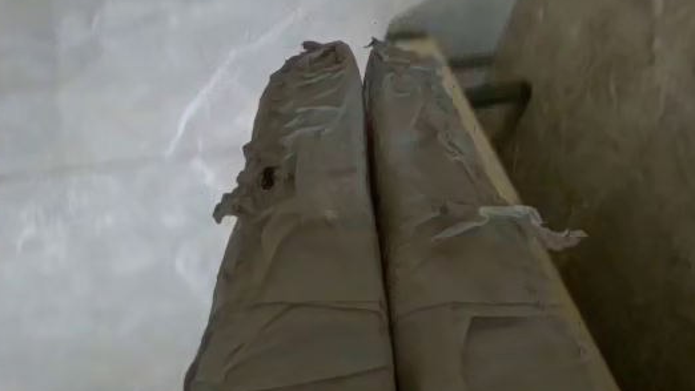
Along the viewing direction, how far away is the spot at pixel (393, 8)?
Answer: about 74.6 cm
Which of the spot at pixel (212, 160) and the spot at pixel (181, 29) is at the front, depth-wise?
Answer: the spot at pixel (181, 29)
What's the depth to the spot at pixel (430, 15)?
Answer: about 77.0 cm
Which is at a greater distance from the camera, the spot at pixel (24, 37) or the spot at pixel (111, 379)?
Answer: the spot at pixel (111, 379)
Could you estimate how far the spot at pixel (627, 214) is from the camera?
Answer: about 73.5 cm
Give the 3D distance separating the spot at pixel (627, 214) and the spot at pixel (212, 160).
Answer: about 37.8 cm
